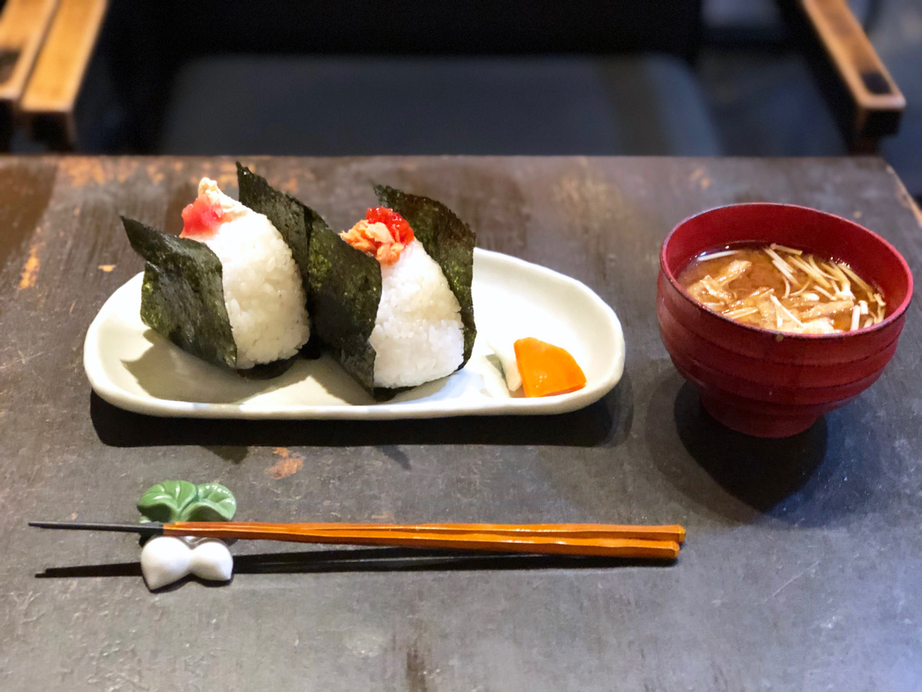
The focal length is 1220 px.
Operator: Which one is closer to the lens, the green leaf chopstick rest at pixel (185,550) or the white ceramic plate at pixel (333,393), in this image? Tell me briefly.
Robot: That's the green leaf chopstick rest.
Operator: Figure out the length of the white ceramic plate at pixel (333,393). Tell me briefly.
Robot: Best guess, 22.3 cm.
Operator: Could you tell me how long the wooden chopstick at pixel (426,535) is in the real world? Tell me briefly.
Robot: 23.6 cm end to end.
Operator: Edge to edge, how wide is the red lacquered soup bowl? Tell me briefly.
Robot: Somewhere near 9.6 cm.
